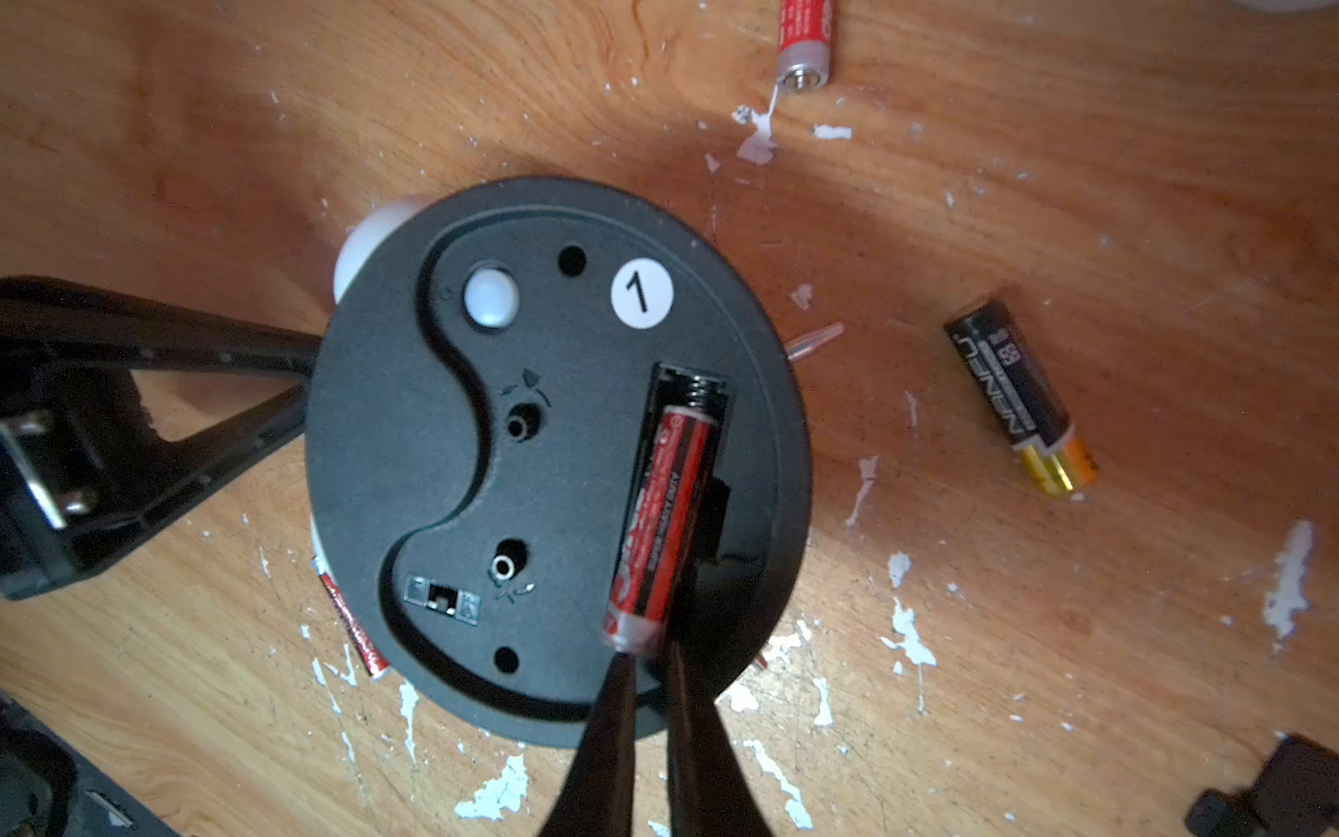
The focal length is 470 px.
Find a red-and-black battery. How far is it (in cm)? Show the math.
Position in the image: (681, 460)
Opposite edges: (633, 506), (694, 523)
Size in the image = √((694 − 633)² + (523 − 506)²) = 63 px
Real size ≈ 1.3 cm
Distance from the camera = focal length × real size ÷ size in the image = 470 × 1.3 ÷ 63 = 9.7 cm
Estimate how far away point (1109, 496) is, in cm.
12.6
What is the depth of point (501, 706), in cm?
10.6
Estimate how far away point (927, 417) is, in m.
0.13
